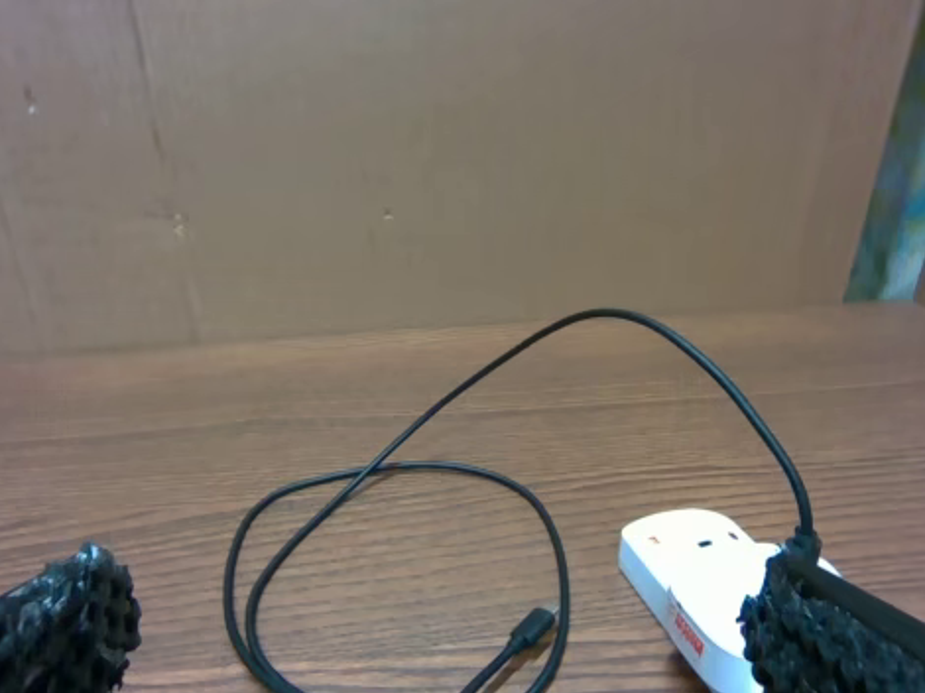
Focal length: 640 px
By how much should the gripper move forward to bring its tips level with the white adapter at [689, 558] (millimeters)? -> approximately 174 millimeters
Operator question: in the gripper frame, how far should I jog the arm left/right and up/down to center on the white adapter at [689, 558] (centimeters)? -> right 12 centimeters / down 15 centimeters
